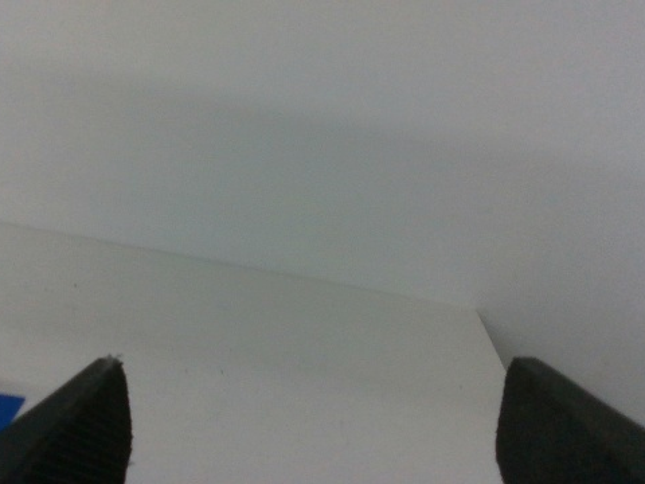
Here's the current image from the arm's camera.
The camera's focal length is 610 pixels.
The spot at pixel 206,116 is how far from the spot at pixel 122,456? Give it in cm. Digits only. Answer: 51.4
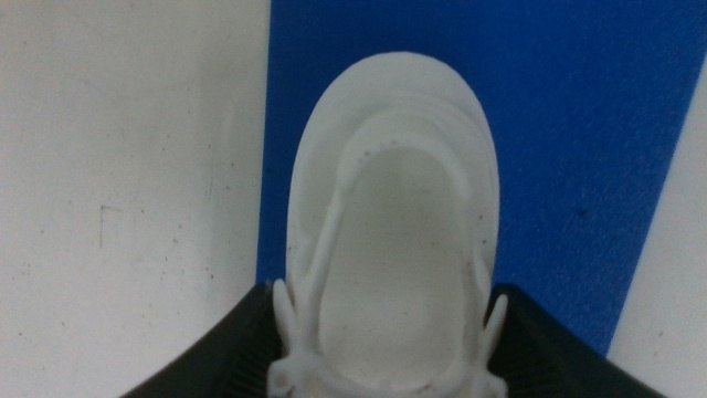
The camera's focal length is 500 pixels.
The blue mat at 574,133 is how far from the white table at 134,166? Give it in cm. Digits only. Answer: 12.1
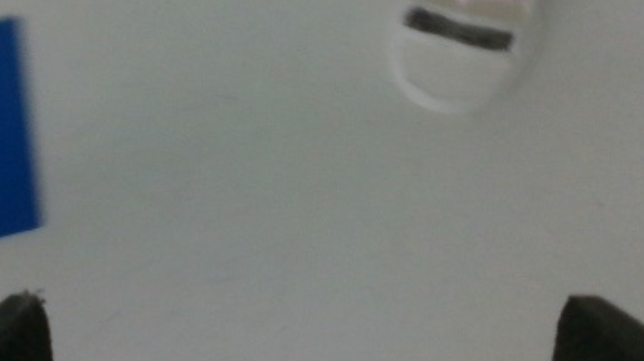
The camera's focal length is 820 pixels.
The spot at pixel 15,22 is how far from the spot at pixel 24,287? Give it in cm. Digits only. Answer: 12.2
